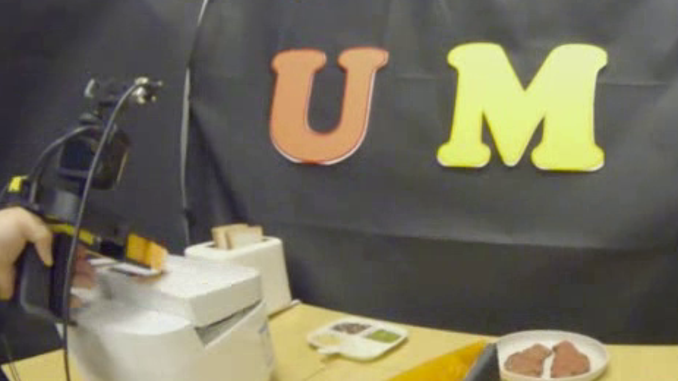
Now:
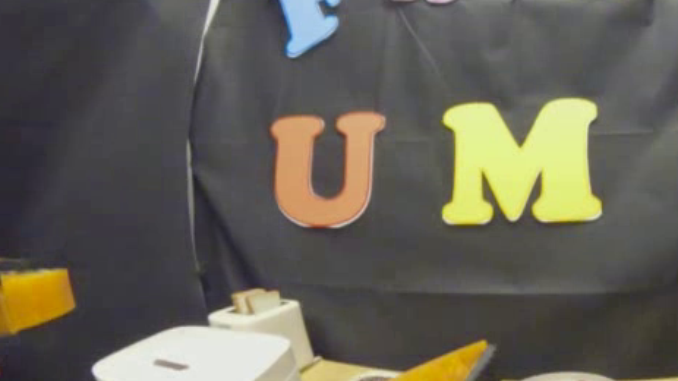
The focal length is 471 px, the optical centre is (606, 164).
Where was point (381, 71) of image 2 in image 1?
[389, 7]
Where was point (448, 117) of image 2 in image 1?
[453, 56]
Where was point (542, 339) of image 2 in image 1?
[529, 293]
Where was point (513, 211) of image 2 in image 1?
[511, 156]
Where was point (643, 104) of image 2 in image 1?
[656, 56]
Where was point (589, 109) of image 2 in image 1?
[599, 56]
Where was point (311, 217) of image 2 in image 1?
[303, 153]
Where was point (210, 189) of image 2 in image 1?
[204, 122]
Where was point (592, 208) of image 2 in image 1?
[593, 159]
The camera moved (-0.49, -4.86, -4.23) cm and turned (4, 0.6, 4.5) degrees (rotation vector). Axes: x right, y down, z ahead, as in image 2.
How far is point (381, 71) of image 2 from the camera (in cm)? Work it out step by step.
Same point in image 1: (389, 7)
Lens distortion: too large to triangulate
Depth by eye: about 101.6 cm
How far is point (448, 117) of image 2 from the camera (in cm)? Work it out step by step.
Same point in image 1: (453, 56)
Lens distortion: too large to triangulate
Depth by eye: about 101.9 cm
